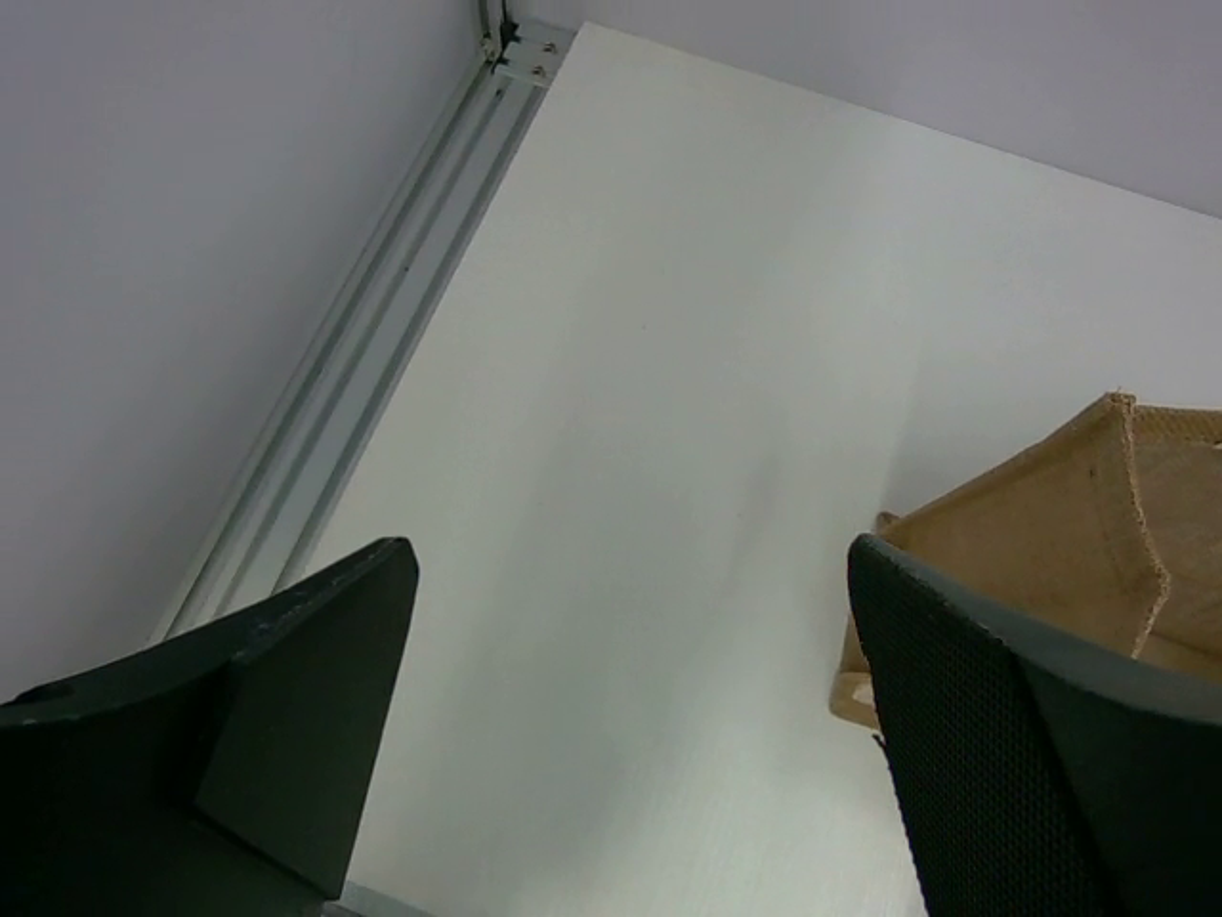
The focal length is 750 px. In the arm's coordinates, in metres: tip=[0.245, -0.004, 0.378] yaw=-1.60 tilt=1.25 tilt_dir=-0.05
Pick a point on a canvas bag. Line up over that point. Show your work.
Canvas bag: at (1093, 533)
Spot straight below the gripper: (590, 692)
Gap right in the picture ~ 0.199 m
Gap up in the picture ~ 0.046 m
Picture right, in the arm's axes = (cos(yaw), sin(yaw)) = (cos(-1.60), sin(-1.60)) = (-0.029, -1.000)
Picture up, in the arm's axes = (-sin(yaw), cos(yaw)) = (1.000, -0.029)
Move = gap right * picture right + gap up * picture up = 0.199 * (-0.029, -1.000) + 0.046 * (1.000, -0.029) = (0.040, -0.200) m
Target = tip + move = (0.245, -0.004) + (0.040, -0.200) = (0.285, -0.204) m
Distance to move = sqrt(0.040**2 + (-0.200)**2) = 0.204 m
Lined up before the move (within 0.02 m)? 0.204 >= 0.02, so no
